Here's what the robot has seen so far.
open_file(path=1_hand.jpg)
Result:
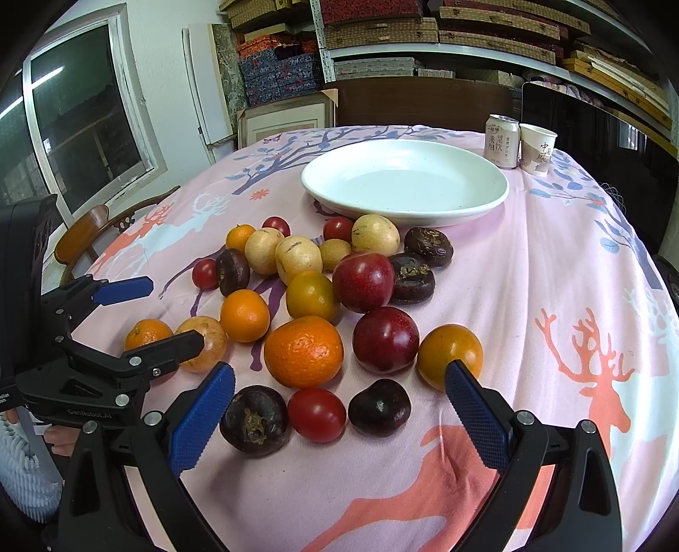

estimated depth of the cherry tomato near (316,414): 4.6 inches
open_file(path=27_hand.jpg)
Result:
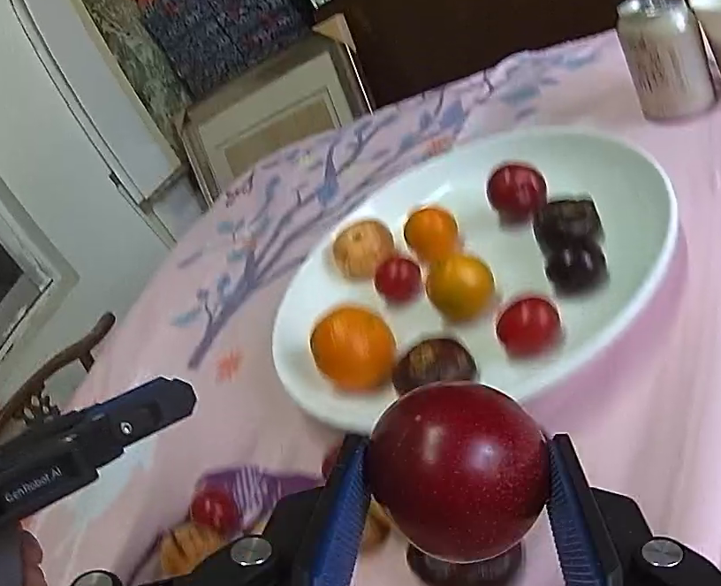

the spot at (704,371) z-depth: 7.9 inches
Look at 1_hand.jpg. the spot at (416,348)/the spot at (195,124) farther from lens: the spot at (195,124)
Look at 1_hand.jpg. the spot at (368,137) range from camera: 20.2 inches
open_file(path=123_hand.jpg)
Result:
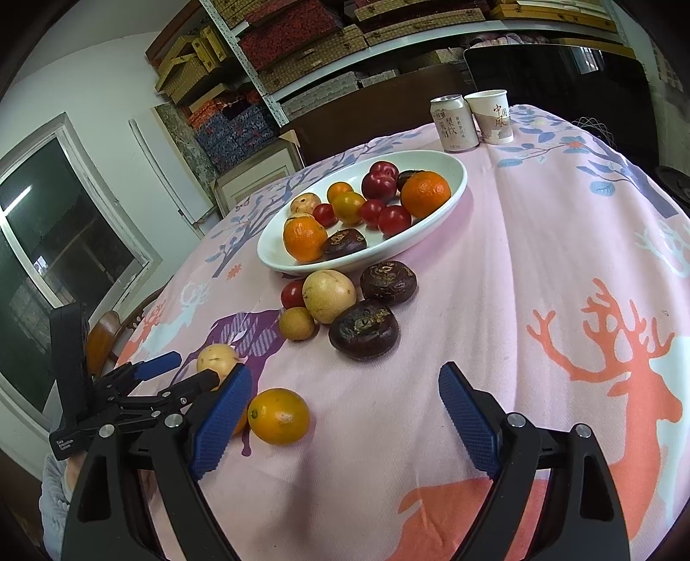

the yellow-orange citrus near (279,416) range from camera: 5.4 inches
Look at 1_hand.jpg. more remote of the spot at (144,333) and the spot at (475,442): the spot at (144,333)
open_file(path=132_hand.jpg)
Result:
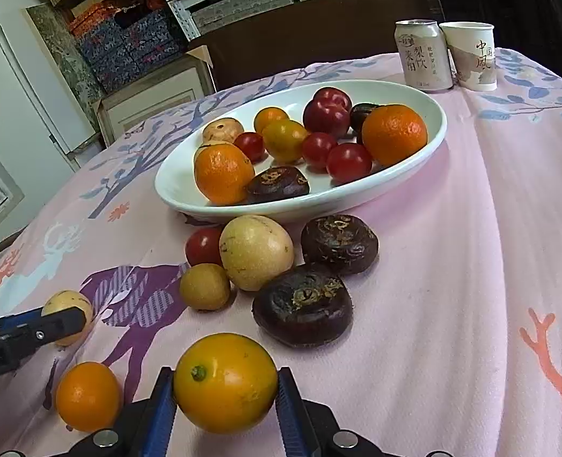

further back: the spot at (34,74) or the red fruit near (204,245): the spot at (34,74)
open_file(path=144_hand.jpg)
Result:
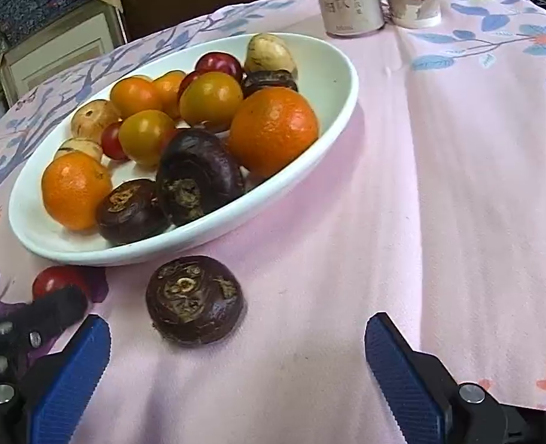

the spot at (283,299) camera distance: 6.1 inches
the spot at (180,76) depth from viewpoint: 10.6 inches
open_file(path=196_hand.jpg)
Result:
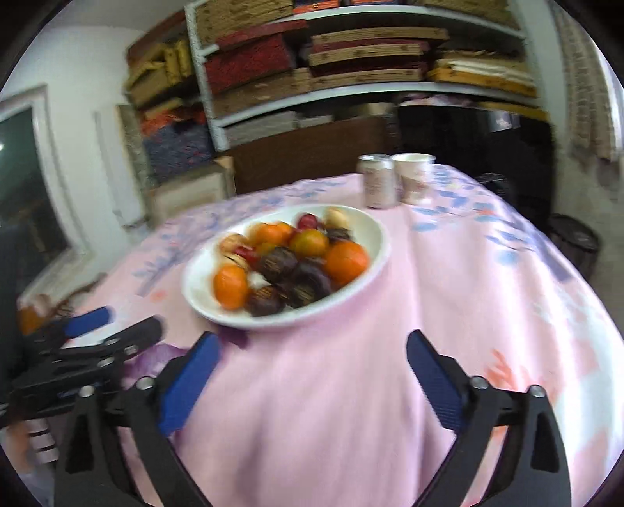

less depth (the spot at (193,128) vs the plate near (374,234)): the plate near (374,234)
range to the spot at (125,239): 45.6 inches
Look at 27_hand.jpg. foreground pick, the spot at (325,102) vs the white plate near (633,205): the white plate near (633,205)
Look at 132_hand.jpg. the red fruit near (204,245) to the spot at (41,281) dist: 9.6 inches
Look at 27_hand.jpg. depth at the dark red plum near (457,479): 3.9 inches
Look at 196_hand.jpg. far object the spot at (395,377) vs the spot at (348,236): the spot at (348,236)
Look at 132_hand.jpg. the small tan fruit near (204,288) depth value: 6.9 inches
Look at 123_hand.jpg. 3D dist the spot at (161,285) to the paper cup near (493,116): 60.1 inches
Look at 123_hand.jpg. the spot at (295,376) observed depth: 7.6 inches
